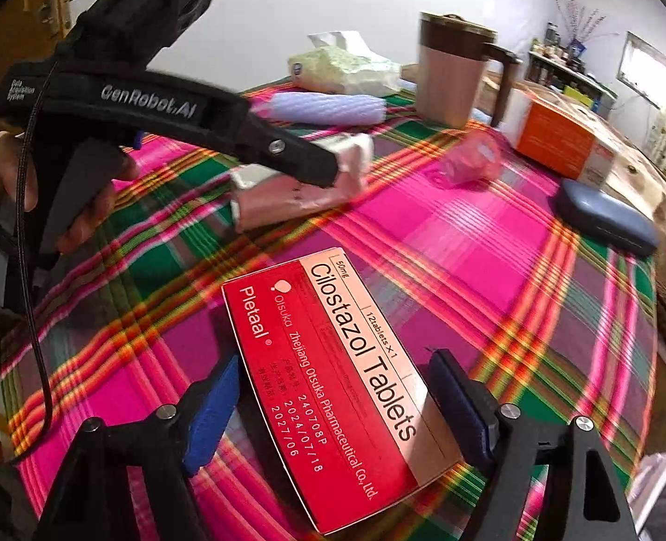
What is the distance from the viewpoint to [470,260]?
15.8 cm

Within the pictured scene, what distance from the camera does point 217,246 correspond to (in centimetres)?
16.2

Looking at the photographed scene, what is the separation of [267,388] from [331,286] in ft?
0.168

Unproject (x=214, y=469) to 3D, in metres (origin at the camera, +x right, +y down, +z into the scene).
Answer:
(-0.049, 0.080, 0.089)

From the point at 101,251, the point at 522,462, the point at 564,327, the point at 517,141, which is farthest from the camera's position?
the point at 517,141

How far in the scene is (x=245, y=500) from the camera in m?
0.082

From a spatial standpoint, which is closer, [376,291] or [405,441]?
[405,441]

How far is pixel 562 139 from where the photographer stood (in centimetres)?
19.4

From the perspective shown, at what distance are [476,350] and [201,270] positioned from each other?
152 mm

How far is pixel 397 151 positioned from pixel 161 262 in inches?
8.04

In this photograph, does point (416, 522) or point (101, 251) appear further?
point (101, 251)

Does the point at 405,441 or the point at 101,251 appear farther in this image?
the point at 101,251

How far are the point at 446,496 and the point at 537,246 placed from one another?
172 millimetres

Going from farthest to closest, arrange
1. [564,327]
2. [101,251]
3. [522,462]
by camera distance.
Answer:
[101,251] → [564,327] → [522,462]

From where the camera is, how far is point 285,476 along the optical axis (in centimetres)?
9.0

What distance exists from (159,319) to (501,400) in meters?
0.176

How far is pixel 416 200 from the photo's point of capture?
190 millimetres

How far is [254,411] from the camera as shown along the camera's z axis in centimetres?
10.7

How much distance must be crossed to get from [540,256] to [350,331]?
0.151 meters

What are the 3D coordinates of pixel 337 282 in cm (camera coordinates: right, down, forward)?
(0.2, 0.5, 12.6)

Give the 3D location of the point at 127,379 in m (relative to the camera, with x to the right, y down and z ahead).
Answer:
(-0.103, 0.054, 0.109)

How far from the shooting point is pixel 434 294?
144 mm

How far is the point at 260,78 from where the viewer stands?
3.266 feet
